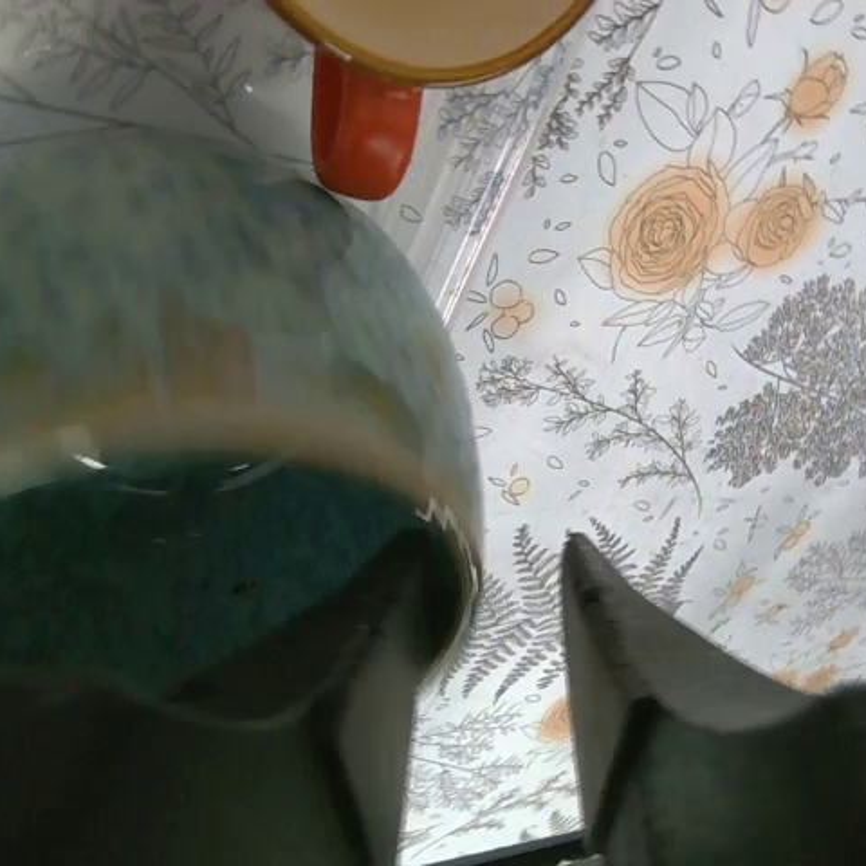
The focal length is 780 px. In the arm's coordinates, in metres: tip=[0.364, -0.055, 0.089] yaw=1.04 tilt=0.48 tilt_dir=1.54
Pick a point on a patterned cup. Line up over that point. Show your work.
Patterned cup: pixel (139, 415)
Where the gripper would land: (370, 351)
Error right in the picture: about -0.051 m
Error up in the picture: about 0.056 m (measured parallel to the ground, though from here the point appears below the landing spot)
Picture right, in the arm's axes = (cos(yaw), sin(yaw)) = (cos(1.04), sin(1.04)) = (0.506, 0.862)
Picture up, in the arm's axes = (-sin(yaw), cos(yaw)) = (-0.862, 0.506)
Move = error right * picture right + error up * picture up = -0.051 * (0.506, 0.862) + 0.056 * (-0.862, 0.506) = (-0.074, -0.016) m
Goal = tip + move = (0.364, -0.055) + (-0.074, -0.016) = (0.290, -0.071) m
Distance to move = sqrt((-0.074)^2 + (-0.016)^2) = 0.076 m
Lined up to begin with (within 0.02 m)? 0.076 >= 0.02, so no
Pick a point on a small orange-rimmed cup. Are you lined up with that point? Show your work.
Small orange-rimmed cup: pixel (399, 46)
Where the gripper would land: (370, 351)
Error right in the picture: about -0.006 m (measured parallel to the ground, though from here the point appears right of the landing spot)
Error up in the picture: about 0.083 m
Picture right, in the arm's axes = (cos(yaw), sin(yaw)) = (cos(1.04), sin(1.04)) = (0.506, 0.862)
Picture up, in the arm's axes = (-sin(yaw), cos(yaw)) = (-0.862, 0.506)
Move = error right * picture right + error up * picture up = -0.006 * (0.506, 0.862) + 0.083 * (-0.862, 0.506) = (-0.075, 0.037) m
Goal = tip + move = (0.364, -0.055) + (-0.075, 0.037) = (0.289, -0.018) m
Distance to move = sqrt((-0.075)^2 + 0.037^2) = 0.084 m
Lined up (within 0.02 m)? 0.084 >= 0.02, so no
